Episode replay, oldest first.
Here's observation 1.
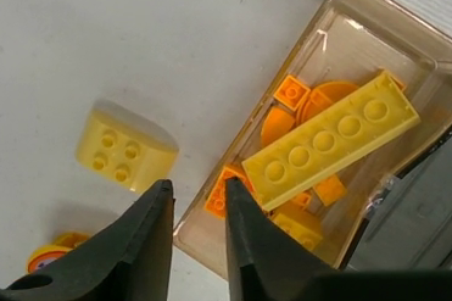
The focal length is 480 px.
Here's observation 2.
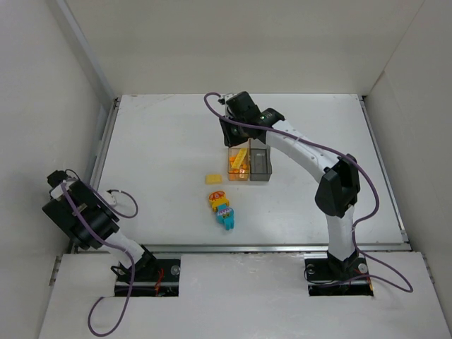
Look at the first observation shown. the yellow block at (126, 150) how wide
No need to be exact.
~35 mm
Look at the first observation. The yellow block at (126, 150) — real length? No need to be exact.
~60 mm
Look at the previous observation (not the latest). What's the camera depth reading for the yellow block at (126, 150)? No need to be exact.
~293 mm
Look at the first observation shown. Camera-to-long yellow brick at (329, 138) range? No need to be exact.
~263 mm
